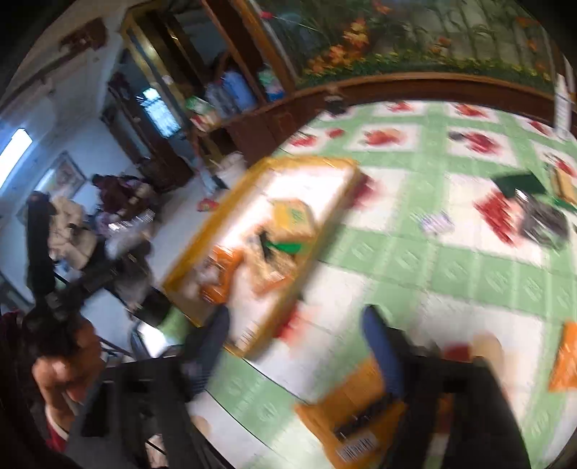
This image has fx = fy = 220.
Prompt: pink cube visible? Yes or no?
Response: No.

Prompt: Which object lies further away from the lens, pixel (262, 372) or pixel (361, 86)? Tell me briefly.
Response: Of pixel (262, 372) and pixel (361, 86), the one farther from the camera is pixel (361, 86).

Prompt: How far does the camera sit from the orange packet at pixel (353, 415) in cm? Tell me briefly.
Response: The estimated depth of the orange packet at pixel (353, 415) from the camera is 12.8cm.

